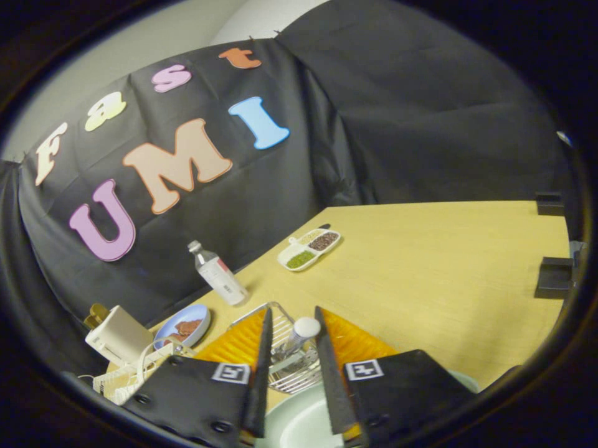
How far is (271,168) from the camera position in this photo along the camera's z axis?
33.27 inches

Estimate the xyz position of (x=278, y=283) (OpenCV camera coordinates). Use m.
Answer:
(-0.048, 0.163, 0.467)

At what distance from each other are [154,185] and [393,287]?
84.2 centimetres

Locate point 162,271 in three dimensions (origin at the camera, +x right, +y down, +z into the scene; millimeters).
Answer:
(-550, 215, 667)

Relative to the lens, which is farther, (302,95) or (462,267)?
(302,95)

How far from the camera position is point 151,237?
64.2cm

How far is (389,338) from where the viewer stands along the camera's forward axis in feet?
0.62

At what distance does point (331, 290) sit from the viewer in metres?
0.34

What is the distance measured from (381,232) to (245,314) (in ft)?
1.23

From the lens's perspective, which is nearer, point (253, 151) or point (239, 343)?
point (239, 343)

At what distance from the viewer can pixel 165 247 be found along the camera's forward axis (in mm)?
672

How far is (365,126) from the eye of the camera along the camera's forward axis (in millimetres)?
871

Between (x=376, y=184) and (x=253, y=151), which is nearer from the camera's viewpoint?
(x=253, y=151)

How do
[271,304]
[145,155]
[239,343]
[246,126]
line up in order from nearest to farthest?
[239,343], [271,304], [145,155], [246,126]

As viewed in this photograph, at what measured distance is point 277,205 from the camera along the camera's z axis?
857 mm

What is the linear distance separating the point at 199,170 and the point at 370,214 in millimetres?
661

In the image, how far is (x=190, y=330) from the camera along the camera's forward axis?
1.209 ft

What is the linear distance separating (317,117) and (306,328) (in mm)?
1068

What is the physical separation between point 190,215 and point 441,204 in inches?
32.57

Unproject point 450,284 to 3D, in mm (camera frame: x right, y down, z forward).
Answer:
(205, 89, 206)

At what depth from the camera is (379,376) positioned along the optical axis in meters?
0.06

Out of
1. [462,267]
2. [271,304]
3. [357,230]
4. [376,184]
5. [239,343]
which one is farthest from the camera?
[376,184]

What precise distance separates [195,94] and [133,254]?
0.85 meters
